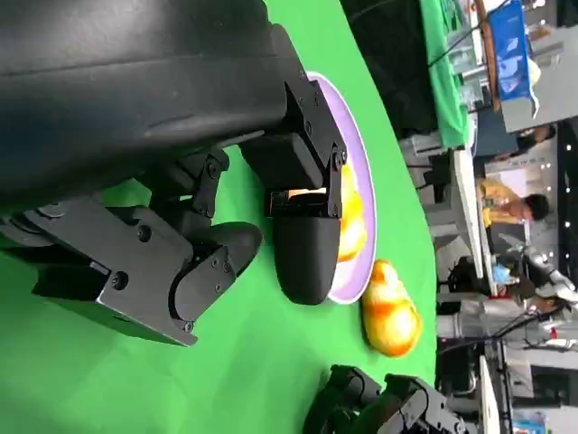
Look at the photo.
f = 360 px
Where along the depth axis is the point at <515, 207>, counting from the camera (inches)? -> 103.9 inches
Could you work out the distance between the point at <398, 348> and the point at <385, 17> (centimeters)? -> 74.6 centimeters
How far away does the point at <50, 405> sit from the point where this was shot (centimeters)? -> 12.1 centimeters
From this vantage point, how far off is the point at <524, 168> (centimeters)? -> 499.6 centimeters
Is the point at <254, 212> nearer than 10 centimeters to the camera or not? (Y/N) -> N
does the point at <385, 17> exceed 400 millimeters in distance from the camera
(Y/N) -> Y
